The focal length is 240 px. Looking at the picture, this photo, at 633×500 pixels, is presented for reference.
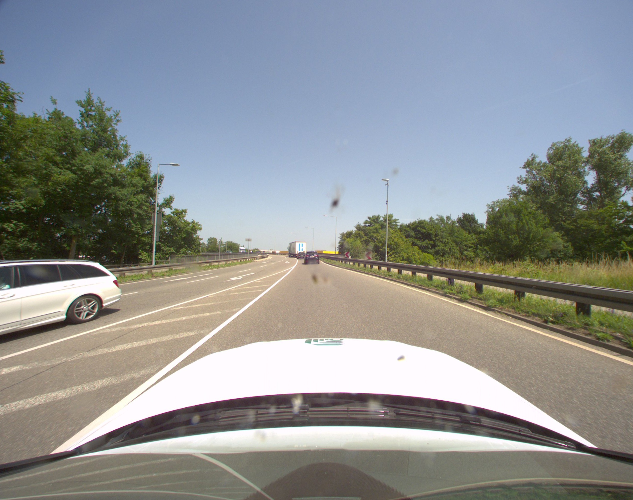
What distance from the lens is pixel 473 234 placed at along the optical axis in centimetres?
5048

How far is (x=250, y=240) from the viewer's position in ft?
118

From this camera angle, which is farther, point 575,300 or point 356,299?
point 356,299

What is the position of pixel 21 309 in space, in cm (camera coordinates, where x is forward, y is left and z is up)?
(432, 546, -110)

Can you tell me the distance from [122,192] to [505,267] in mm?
23153

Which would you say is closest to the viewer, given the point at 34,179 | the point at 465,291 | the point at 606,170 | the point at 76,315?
the point at 76,315

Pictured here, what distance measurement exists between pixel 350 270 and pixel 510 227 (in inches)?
1350

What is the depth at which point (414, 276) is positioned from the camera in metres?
10.8

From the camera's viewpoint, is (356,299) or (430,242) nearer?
(356,299)

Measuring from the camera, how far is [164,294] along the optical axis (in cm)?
889

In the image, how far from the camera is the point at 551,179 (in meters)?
45.8

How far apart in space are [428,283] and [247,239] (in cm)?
3133

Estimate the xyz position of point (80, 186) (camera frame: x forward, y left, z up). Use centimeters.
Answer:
(1336, 1356, 344)

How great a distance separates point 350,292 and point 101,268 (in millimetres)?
7199

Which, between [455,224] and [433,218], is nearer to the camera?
[455,224]

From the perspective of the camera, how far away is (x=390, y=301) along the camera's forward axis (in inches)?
276

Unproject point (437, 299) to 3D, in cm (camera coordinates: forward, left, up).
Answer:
(724, -356, -155)

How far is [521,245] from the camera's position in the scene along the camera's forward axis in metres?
36.0

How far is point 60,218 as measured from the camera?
14.8 m

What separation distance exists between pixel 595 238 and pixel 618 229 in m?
7.83

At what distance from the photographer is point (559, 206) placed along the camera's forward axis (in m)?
41.3

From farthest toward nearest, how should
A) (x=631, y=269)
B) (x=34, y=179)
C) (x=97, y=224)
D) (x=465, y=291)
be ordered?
1. (x=97, y=224)
2. (x=34, y=179)
3. (x=631, y=269)
4. (x=465, y=291)

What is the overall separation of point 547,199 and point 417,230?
25.5 meters
